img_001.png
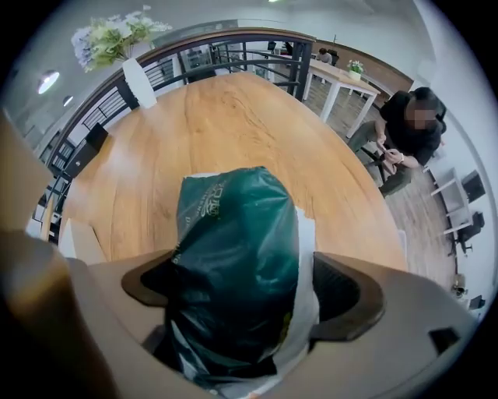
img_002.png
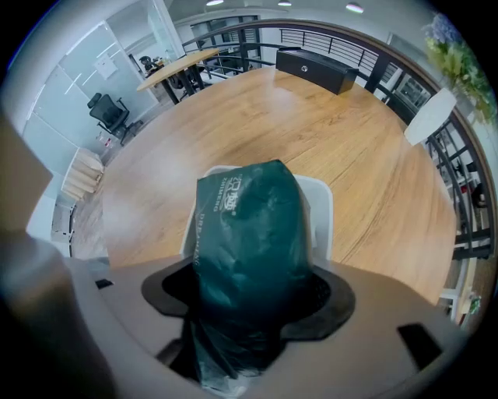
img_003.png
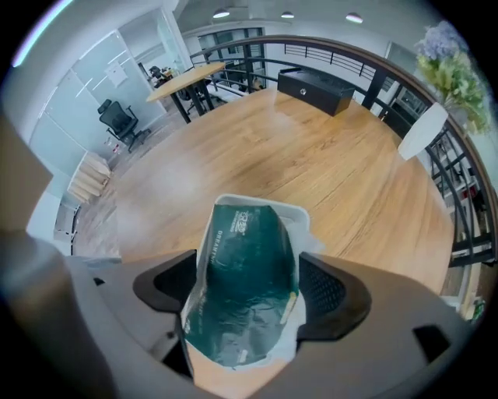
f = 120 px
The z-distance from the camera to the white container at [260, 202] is 151 mm.
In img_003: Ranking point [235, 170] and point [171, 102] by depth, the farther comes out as point [171, 102].
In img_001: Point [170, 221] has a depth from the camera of 143 mm.
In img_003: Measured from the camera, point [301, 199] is 205 mm away.
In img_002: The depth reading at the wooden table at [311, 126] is 196 mm.
